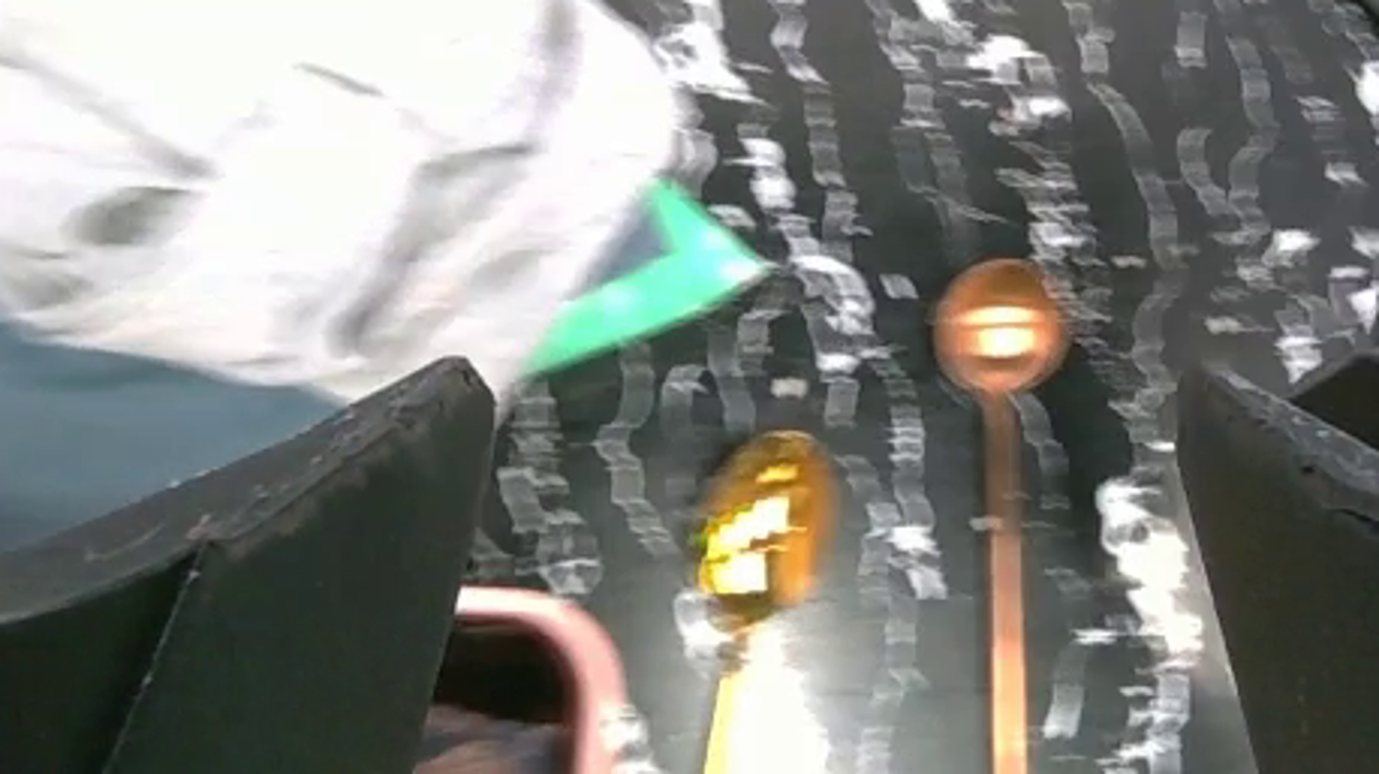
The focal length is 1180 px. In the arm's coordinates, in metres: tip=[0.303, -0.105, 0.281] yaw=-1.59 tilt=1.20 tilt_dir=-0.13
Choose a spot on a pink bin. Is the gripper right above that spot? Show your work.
Pink bin: pixel (576, 709)
Spot straight below the gripper: (630, 537)
Gap right in the image: about -0.018 m
Gap up in the image: about -0.050 m
Image right, in the arm's axes = (cos(yaw), sin(yaw)) = (cos(-1.59), sin(-1.59)) = (-0.019, -1.000)
Image up, in the arm's axes = (-sin(yaw), cos(yaw)) = (1.000, -0.019)
Move = gap right * image right + gap up * image up = -0.018 * (-0.019, -1.000) + (-0.050) * (1.000, -0.019) = (-0.050, 0.019) m
Target = tip + move = (0.303, -0.105) + (-0.050, 0.019) = (0.253, -0.086) m
Distance to move = sqrt((-0.050)^2 + 0.019^2) = 0.053 m
Lined up (within 0.02 m)? 0.053 >= 0.02, so no
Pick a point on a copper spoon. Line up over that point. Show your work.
Copper spoon: pixel (1001, 411)
Spot straight below the gripper: (630, 537)
Gap right in the image: about 0.137 m
Gap up in the image: about 0.052 m
Image right, in the arm's axes = (cos(yaw), sin(yaw)) = (cos(-1.59), sin(-1.59)) = (-0.019, -1.000)
Image up, in the arm's axes = (-sin(yaw), cos(yaw)) = (1.000, -0.019)
Move = gap right * image right + gap up * image up = 0.137 * (-0.019, -1.000) + 0.052 * (1.000, -0.019) = (0.049, -0.138) m
Target = tip + move = (0.303, -0.105) + (0.049, -0.138) = (0.352, -0.243) m
Distance to move = sqrt(0.049^2 + (-0.138)^2) = 0.146 m
Lined up before moving (within 0.02 m)? 0.146 >= 0.02, so no
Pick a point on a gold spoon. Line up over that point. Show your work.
Gold spoon: pixel (760, 537)
Spot straight below the gripper: (630, 537)
Gap right in the image: about 0.040 m
Gap up in the image: about 0.000 m
Image right, in the arm's axes = (cos(yaw), sin(yaw)) = (cos(-1.59), sin(-1.59)) = (-0.019, -1.000)
Image up, in the arm's axes = (-sin(yaw), cos(yaw)) = (1.000, -0.019)
Move = gap right * image right + gap up * image up = 0.040 * (-0.019, -1.000) + 0.000 * (1.000, -0.019) = (-0.001, -0.040) m
Target = tip + move = (0.303, -0.105) + (-0.001, -0.040) = (0.302, -0.145) m
Distance to move = sqrt((-0.001)^2 + (-0.040)^2) = 0.040 m
Lined up before moving (within 0.02 m)? 0.040 >= 0.02, so no
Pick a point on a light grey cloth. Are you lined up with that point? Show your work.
Light grey cloth: pixel (191, 103)
Spot straight below the gripper: (630, 537)
Gap right in the image: about -0.146 m
Gap up in the image: about 0.120 m
Image right, in the arm's axes = (cos(yaw), sin(yaw)) = (cos(-1.59), sin(-1.59)) = (-0.019, -1.000)
Image up, in the arm's axes = (-sin(yaw), cos(yaw)) = (1.000, -0.019)
Move = gap right * image right + gap up * image up = -0.146 * (-0.019, -1.000) + 0.120 * (1.000, -0.019) = (0.123, 0.144) m
Target = tip + move = (0.303, -0.105) + (0.123, 0.144) = (0.426, 0.039) m
Distance to move = sqrt(0.123^2 + 0.144^2) = 0.189 m
Lined up (within 0.02 m)? 0.189 >= 0.02, so no
